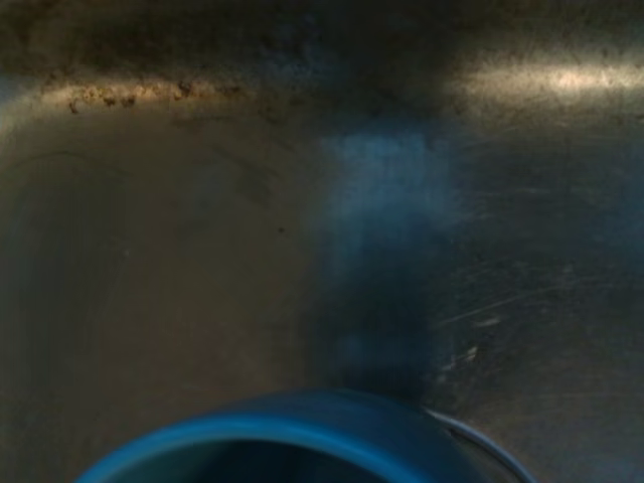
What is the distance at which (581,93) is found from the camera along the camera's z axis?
14.3cm

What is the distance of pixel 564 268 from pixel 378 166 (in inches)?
2.02

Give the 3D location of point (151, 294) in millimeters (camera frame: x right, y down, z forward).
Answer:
(-50, 14, 168)

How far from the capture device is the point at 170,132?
0.535ft

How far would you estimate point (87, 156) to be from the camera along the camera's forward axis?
6.62 inches

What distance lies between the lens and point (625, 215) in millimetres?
143

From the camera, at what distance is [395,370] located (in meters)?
0.156

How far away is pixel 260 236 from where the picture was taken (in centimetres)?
16.0

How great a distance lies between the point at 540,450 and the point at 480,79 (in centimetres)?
9.2

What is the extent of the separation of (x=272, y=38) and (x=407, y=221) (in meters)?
0.058

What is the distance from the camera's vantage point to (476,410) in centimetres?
15.2

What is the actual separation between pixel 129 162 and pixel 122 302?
39 mm

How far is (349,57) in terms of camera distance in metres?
0.152

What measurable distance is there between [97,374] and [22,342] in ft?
0.081

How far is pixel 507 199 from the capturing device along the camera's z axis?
14.7 cm

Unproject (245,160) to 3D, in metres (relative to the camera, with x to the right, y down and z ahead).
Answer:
(-0.023, -0.022, 0.160)

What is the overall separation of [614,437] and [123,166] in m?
0.144

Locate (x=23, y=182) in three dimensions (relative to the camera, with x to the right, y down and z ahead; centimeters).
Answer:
(-8.7, -1.8, 17.2)
